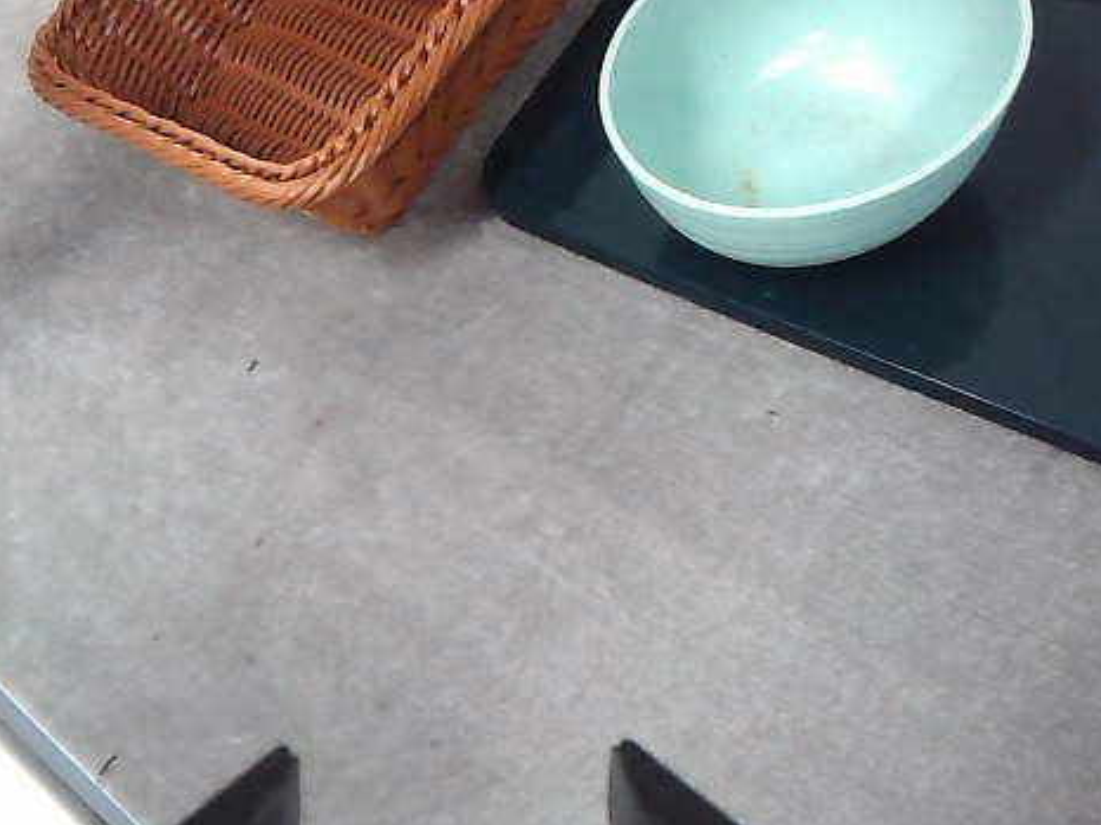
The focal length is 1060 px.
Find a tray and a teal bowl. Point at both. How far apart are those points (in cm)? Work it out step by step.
Tray: pixel (1026, 308), depth ~ 31.6 cm
Teal bowl: pixel (795, 107), depth ~ 36.7 cm
Difference in the image plane ~ 9.5 cm
Depth difference = 36.7 - 31.6 = 5.1 cm
Distance = sqrt(difference in the image plane**2 + depth difference**2) = sqrt(9.5**2 + 5.1**2) = 10.8 cm
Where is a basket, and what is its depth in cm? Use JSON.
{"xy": [301, 83], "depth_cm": 45.5}
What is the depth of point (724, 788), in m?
0.294
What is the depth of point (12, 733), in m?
0.387
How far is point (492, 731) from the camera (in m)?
0.323
